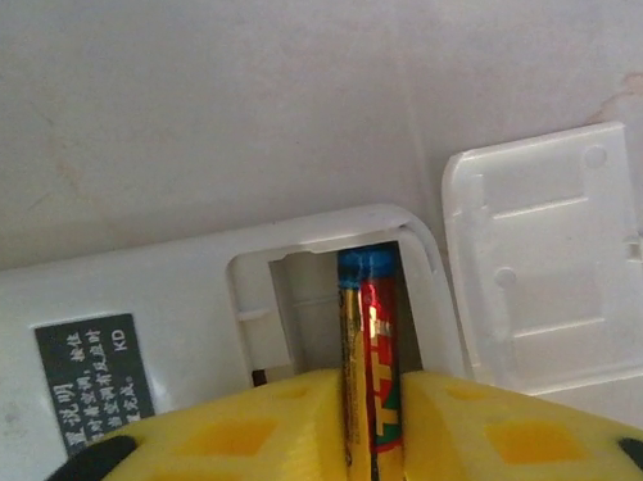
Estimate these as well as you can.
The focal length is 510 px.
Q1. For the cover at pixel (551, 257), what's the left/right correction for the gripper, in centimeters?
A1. right 3.2cm

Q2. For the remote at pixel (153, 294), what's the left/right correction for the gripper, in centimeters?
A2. left 3.7cm

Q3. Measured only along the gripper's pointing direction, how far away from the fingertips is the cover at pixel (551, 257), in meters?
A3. roughly 0.010m

